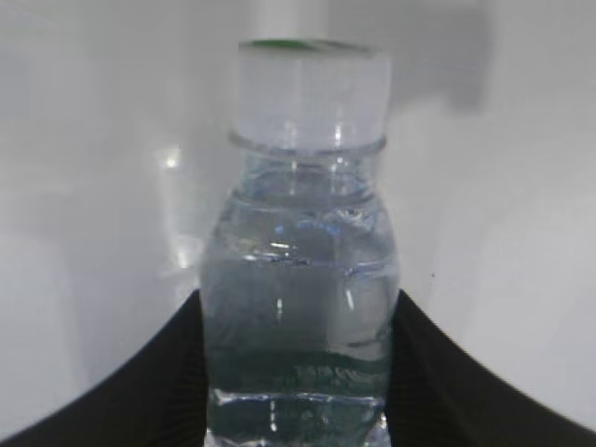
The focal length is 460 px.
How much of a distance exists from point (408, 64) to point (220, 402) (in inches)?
3.89

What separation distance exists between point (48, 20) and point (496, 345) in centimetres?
17.9

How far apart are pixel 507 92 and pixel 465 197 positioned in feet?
0.111

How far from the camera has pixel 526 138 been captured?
140mm

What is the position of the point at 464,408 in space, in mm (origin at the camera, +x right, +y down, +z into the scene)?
(24, 30, 68)

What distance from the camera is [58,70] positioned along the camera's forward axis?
0.122 metres

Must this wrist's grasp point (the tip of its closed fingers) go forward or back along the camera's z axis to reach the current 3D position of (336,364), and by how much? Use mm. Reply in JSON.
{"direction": "back", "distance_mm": 30}

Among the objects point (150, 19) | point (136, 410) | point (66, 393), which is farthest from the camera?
point (66, 393)

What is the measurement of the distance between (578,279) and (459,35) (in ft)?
0.324

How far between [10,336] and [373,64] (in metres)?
0.147

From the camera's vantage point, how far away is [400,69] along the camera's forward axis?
129mm

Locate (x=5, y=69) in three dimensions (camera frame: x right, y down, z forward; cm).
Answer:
(-7.7, -3.6, 12.1)

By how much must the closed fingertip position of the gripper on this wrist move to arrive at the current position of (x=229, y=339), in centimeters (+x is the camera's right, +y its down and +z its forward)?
(-1.3, 0.2, -2.8)

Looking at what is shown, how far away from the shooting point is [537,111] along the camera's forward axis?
13.7cm

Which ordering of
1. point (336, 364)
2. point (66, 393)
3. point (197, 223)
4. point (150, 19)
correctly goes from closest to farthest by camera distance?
point (336, 364)
point (150, 19)
point (197, 223)
point (66, 393)

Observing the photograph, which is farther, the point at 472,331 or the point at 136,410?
the point at 472,331

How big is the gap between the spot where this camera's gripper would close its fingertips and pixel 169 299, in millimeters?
55

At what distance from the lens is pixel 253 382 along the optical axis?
92 mm

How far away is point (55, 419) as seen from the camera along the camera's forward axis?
6.6 centimetres

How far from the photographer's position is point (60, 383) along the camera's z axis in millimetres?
165

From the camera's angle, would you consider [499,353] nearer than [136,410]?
No

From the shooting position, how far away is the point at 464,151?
14.1 cm

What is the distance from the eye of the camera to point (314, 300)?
0.291ft

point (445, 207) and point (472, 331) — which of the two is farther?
point (472, 331)

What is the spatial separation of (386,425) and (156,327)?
0.088m

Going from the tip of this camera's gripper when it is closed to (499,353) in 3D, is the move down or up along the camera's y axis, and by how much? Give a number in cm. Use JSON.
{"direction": "down", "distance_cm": 3.1}

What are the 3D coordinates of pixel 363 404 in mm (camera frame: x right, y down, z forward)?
(13, 41, 94)
